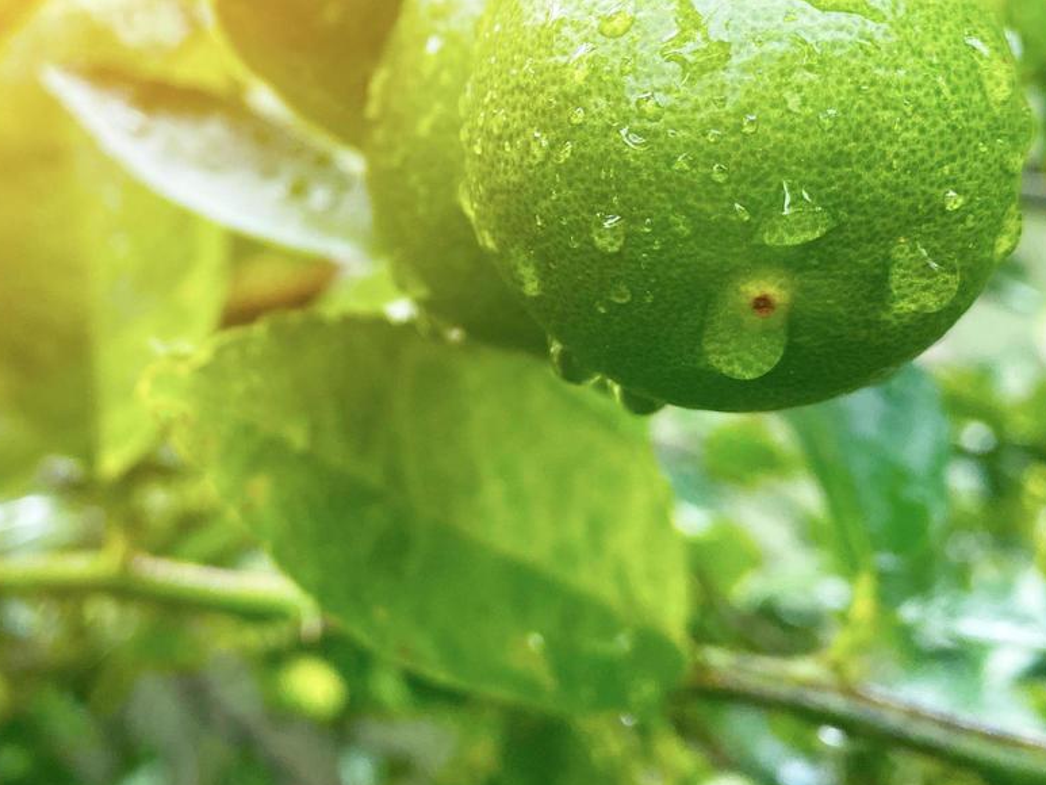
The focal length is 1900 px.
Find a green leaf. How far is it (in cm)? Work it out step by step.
Position in the image: (449, 506)
Endpoints: (206, 362), (679, 642)
Span in the image = sqrt((679 - 206)**2 + (642 - 362)**2) = 550 px
Real span ~ 5.6 cm
Distance = focal length * real span / span in the image = 1900 * 5.6 / 550 = 19.3 cm
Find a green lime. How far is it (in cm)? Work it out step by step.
Position in the image: (742, 136)
Endpoints: (466, 94), (1018, 177)
Span in the image = sqrt((1018 - 466)**2 + (177 - 94)**2) = 558 px
Real span ~ 4.2 cm
Distance = focal length * real span / span in the image = 1900 * 4.2 / 558 = 14.3 cm
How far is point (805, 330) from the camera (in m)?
0.14
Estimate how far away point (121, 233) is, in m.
0.23
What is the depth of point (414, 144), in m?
0.17
